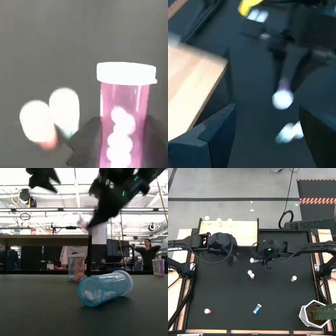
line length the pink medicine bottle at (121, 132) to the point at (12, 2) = 327 millimeters
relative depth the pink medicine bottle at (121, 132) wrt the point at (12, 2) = -258 millimeters
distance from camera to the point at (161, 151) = 74 millimeters
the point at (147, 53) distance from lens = 304 millimeters
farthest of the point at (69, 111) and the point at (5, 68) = the point at (5, 68)
